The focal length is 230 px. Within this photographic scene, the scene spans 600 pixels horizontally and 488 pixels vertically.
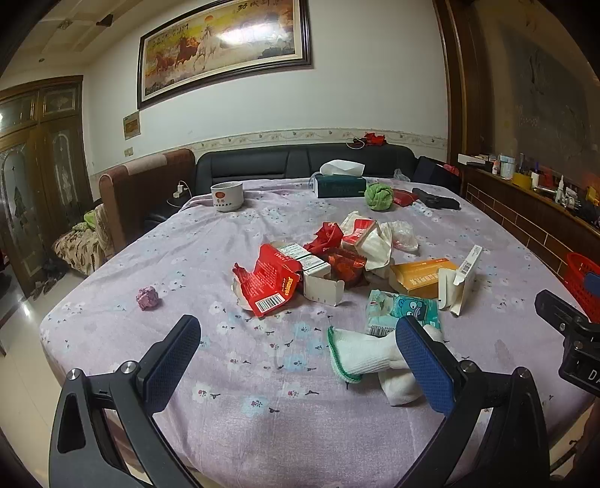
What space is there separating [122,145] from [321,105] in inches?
93.13

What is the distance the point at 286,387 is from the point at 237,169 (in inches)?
71.69

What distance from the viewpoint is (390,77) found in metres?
1.413

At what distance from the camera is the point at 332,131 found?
1730mm

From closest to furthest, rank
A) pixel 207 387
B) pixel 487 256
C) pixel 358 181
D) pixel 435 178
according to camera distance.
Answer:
pixel 207 387, pixel 487 256, pixel 358 181, pixel 435 178

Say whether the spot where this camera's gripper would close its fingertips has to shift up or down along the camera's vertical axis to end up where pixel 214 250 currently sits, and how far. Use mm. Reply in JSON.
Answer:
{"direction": "up", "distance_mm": 35}

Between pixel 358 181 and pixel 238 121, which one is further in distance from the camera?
pixel 238 121

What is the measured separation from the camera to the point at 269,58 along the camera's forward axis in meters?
1.459

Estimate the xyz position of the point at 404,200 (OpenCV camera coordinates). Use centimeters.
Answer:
(29.6, -13.9, 58.6)

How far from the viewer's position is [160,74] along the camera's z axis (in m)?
1.557

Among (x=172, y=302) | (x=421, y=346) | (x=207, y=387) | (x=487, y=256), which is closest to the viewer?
(x=421, y=346)

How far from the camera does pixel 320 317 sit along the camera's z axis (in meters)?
0.238

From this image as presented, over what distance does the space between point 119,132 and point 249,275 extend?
10.034 feet

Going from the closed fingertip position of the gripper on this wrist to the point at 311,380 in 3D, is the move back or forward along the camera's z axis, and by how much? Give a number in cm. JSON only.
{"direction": "forward", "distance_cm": 4.2}

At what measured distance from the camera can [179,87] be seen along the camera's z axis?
1.634 m

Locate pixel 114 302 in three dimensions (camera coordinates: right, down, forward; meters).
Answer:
(-0.262, 0.074, 0.246)

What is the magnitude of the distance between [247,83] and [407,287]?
2111 mm

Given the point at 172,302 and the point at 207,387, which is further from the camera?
the point at 172,302

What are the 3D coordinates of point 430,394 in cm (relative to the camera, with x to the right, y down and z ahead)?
(5.0, 5.5, 6.4)

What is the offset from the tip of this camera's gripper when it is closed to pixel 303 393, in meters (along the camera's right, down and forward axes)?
(0.004, 0.081, 0.030)

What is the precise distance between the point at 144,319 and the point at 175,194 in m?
1.758

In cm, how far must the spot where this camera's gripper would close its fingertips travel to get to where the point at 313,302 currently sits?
13.5

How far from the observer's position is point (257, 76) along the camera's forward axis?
1.565m

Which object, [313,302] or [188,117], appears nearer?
[313,302]

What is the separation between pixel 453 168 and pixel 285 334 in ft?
5.187

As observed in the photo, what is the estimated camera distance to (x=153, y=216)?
1431 millimetres

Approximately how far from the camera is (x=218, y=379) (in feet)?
0.552
